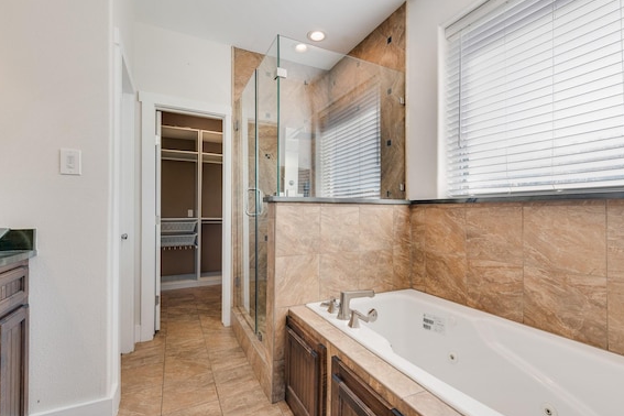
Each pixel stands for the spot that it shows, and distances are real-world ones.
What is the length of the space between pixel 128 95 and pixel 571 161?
306 cm

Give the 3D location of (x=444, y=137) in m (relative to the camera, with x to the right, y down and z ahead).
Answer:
(0.92, -0.50, 2.04)

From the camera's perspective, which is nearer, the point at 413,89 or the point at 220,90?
the point at 413,89

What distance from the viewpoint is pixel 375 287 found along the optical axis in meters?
2.01

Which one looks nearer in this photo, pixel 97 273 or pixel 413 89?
pixel 97 273

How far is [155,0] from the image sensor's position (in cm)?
230

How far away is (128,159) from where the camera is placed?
2319 mm

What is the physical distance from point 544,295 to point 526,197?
489mm

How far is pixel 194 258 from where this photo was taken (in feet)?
14.1

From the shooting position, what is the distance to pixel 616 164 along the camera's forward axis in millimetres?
1270

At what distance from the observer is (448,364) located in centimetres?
159

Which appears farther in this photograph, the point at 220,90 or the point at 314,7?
the point at 220,90

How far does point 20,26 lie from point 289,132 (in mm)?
1628

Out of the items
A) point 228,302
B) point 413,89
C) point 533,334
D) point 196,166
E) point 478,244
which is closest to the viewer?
point 533,334

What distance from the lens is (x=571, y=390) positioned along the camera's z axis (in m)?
1.16

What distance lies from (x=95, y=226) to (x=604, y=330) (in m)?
2.40

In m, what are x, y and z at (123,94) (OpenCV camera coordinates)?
(-1.59, -0.96, 2.37)

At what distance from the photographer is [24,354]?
1.25 m

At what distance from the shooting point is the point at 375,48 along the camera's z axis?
2.73 m

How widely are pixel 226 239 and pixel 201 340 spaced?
0.93 m

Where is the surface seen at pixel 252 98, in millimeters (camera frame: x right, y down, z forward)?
(-528, -961, 2517)

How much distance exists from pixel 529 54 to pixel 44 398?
304cm

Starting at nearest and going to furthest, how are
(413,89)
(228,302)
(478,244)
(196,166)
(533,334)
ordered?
(533,334)
(478,244)
(413,89)
(228,302)
(196,166)
